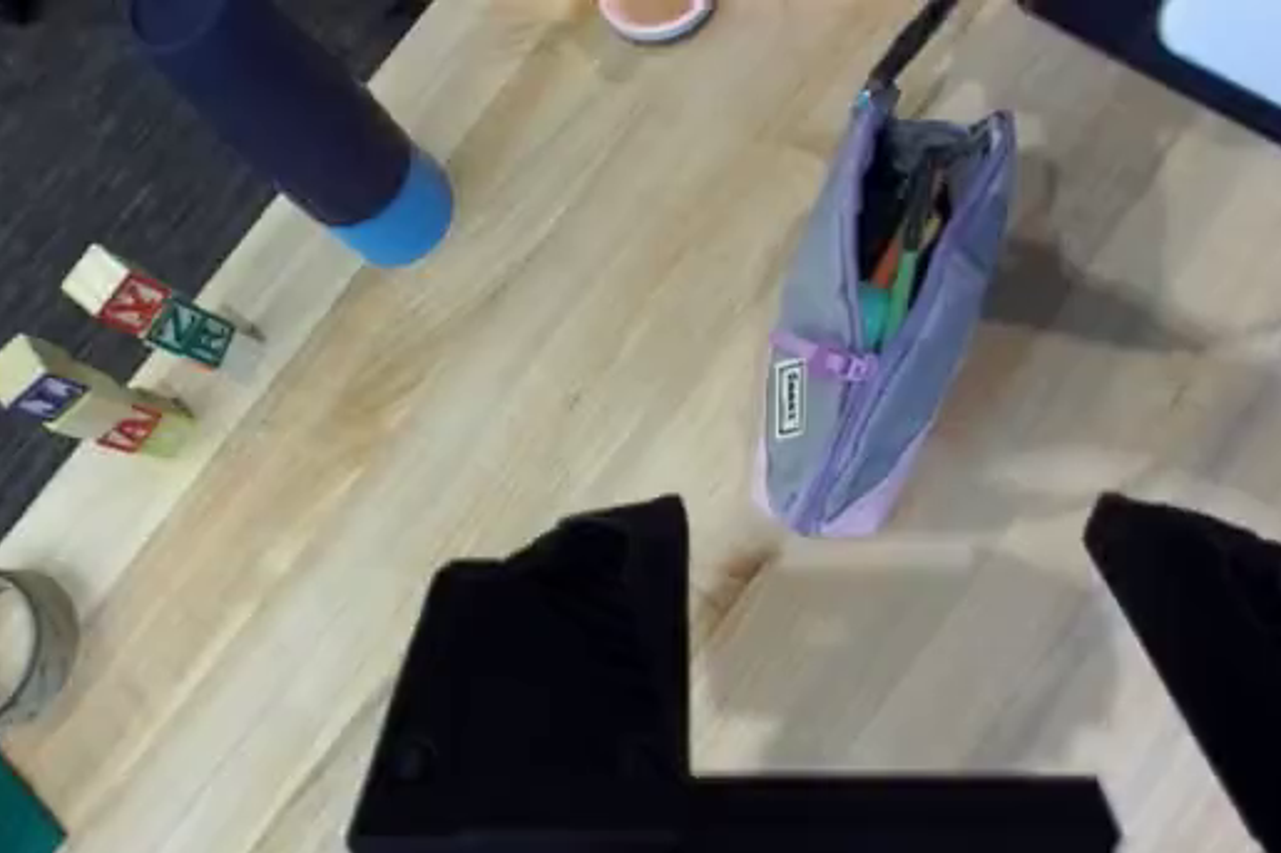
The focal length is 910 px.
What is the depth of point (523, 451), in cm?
52.9
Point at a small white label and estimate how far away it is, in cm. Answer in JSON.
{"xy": [792, 369], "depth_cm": 44.5}
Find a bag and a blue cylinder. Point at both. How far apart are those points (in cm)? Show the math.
Bag: at (864, 369), depth ≈ 40.1 cm
Blue cylinder: at (277, 95), depth ≈ 42.9 cm
Gap across the image ≈ 30.3 cm
Depth gap = 42.9 - 40.1 = 2.8 cm
Distance = √(gap across the image² + depth gap²) = √(30.3² + 2.8²) = 30.4 cm
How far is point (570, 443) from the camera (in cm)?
52.4
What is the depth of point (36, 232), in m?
1.727
